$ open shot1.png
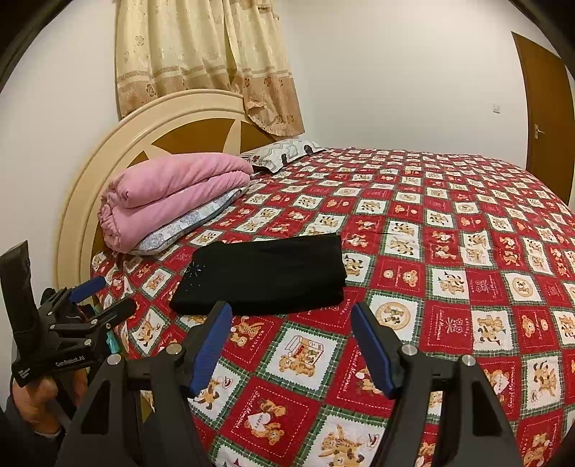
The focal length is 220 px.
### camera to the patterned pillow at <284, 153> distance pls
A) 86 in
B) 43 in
B

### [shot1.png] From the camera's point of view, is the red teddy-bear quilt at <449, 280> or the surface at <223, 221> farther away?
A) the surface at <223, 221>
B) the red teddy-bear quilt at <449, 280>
A

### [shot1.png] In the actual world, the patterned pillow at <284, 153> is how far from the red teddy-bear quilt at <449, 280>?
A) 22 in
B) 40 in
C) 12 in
B

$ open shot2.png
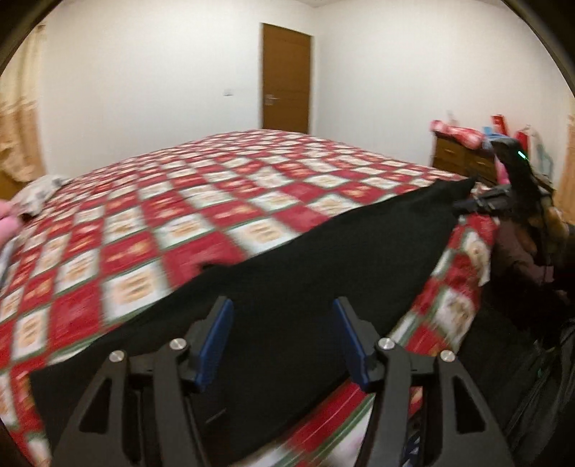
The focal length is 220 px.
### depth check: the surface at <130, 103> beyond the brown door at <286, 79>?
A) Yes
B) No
B

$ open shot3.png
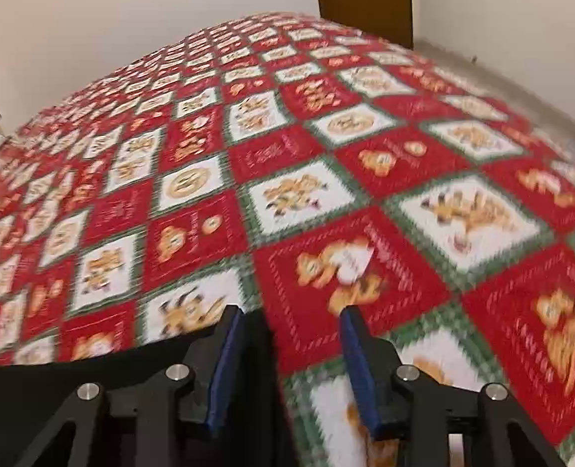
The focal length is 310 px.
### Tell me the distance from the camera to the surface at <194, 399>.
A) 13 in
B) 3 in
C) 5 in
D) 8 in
B

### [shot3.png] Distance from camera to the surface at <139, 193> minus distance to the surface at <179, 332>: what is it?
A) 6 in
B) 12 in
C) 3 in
A

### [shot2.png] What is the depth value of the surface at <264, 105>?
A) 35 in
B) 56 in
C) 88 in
C

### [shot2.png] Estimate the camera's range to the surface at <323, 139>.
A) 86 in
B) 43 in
B

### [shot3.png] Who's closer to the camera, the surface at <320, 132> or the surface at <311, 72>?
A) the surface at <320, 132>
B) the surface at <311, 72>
A

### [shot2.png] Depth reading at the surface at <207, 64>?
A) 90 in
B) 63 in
B

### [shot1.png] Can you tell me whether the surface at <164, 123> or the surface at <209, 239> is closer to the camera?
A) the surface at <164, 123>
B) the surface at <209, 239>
B

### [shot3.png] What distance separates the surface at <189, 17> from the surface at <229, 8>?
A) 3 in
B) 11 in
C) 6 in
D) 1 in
B

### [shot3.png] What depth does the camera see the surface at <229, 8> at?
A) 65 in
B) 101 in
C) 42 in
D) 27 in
A

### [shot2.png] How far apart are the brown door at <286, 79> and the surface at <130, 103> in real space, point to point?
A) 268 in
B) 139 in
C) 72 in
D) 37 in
C

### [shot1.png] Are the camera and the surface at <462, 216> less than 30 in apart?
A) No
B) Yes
B

